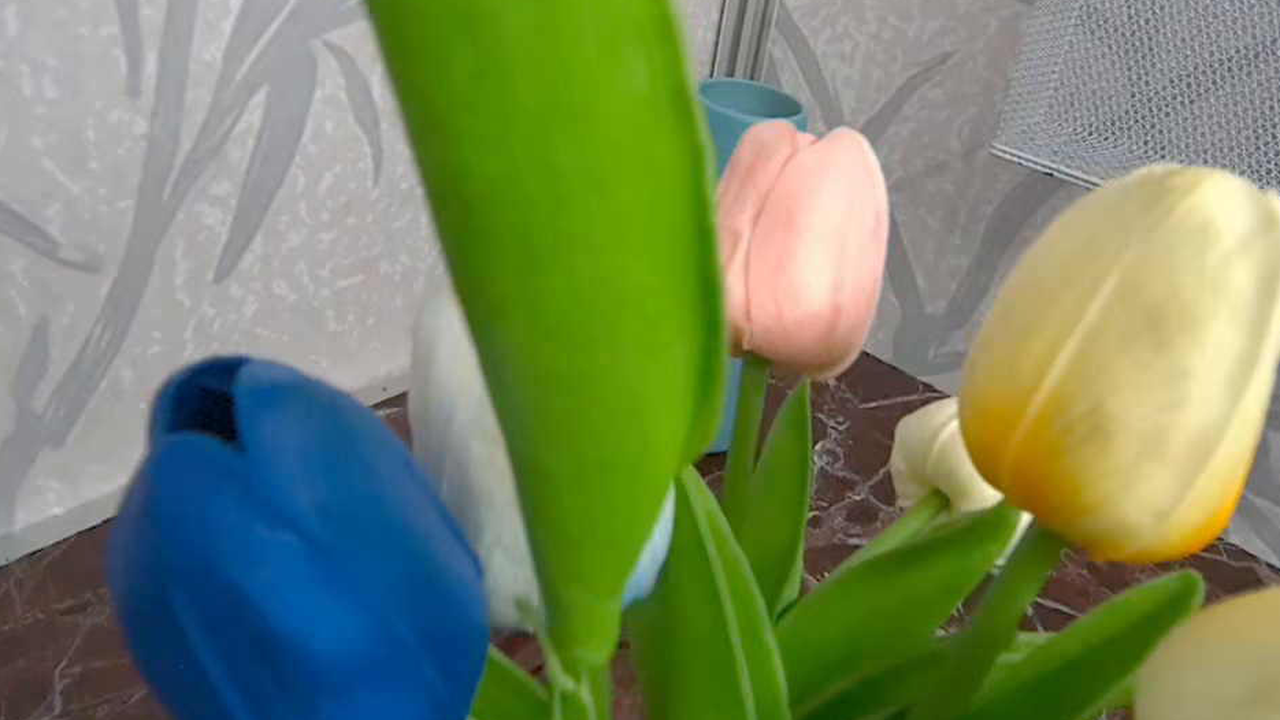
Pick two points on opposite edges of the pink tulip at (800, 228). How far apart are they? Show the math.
True size ~ 3.9 cm
Edge pixels: (786, 369), (810, 135)
Size in the image = sqrt((810 - 786)**2 + (369 - 135)**2) = 235 px
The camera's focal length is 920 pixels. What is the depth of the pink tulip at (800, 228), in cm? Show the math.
Distance from the camera = focal length * true size / size in the image = 920 * 3.9 / 235 = 15.3 cm
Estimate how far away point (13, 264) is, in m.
0.455
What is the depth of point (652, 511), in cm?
9.3
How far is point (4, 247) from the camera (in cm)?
45.0
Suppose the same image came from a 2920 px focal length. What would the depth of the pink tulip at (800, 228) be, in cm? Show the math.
Distance from the camera = focal length * true size / size in the image = 2920 * 3.9 / 235 = 48.5 cm
